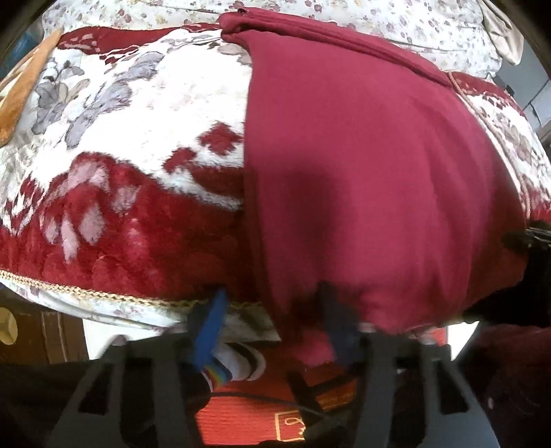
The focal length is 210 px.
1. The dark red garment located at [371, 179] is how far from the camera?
approx. 12.4 cm
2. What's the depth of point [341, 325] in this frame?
approx. 8.0 cm
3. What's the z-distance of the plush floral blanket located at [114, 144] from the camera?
approx. 10.7 cm
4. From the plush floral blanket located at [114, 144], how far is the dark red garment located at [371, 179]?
approx. 17.6 cm
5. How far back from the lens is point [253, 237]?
approx. 11.2 cm
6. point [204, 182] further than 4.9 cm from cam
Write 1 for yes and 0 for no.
1
